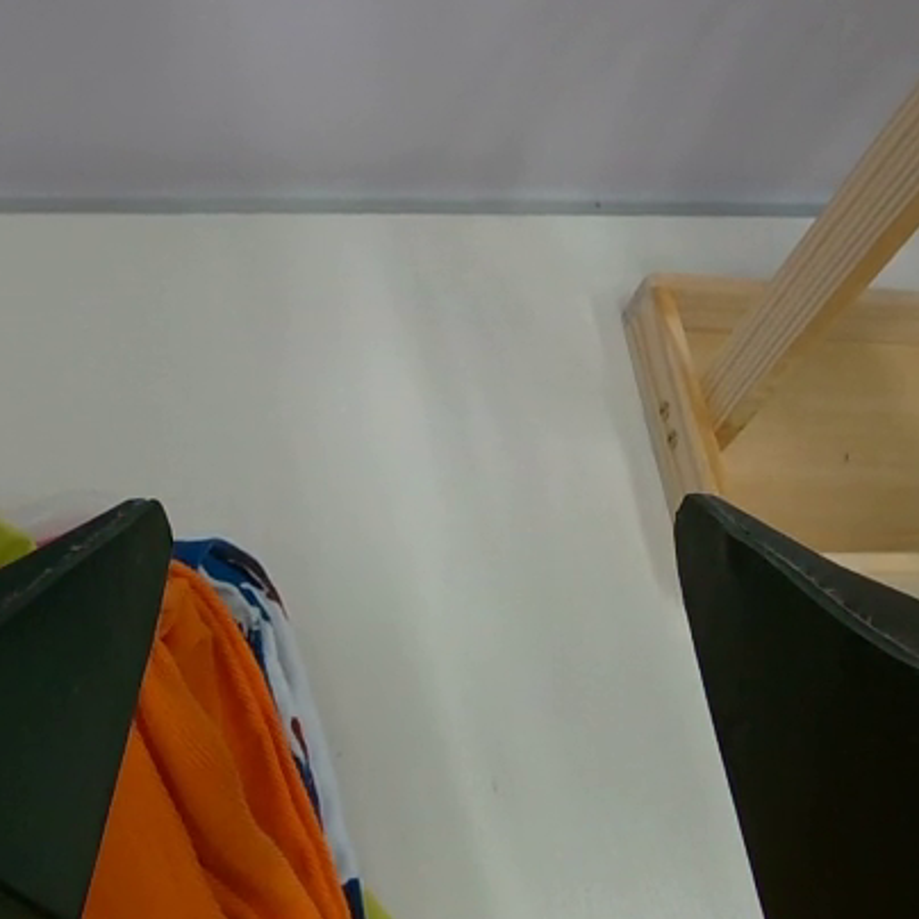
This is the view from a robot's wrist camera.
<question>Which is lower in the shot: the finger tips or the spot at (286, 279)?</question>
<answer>The finger tips.</answer>
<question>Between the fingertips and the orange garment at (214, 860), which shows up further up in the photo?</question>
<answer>The fingertips.</answer>
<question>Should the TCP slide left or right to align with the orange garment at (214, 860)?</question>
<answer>Left.</answer>
